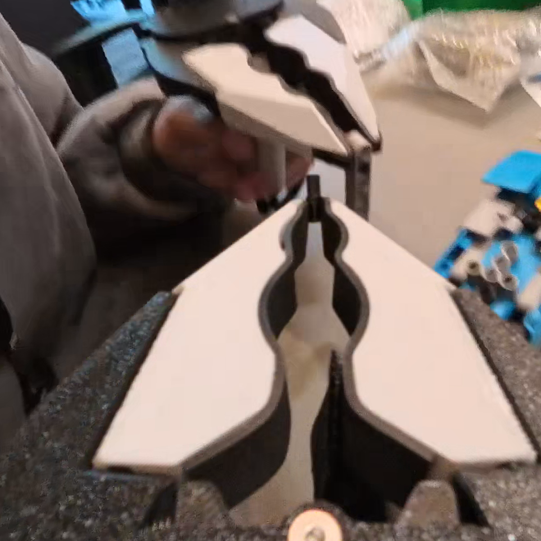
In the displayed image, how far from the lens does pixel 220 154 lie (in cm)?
26.9

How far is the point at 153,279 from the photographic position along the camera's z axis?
0.315 meters

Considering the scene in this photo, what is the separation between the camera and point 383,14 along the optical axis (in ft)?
1.470

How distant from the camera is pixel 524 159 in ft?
0.712

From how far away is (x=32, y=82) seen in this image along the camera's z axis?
0.330 meters

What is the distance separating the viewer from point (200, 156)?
274mm

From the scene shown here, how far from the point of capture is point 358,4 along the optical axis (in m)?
0.464

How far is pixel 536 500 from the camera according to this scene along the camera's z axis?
57mm

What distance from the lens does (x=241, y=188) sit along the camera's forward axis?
276mm
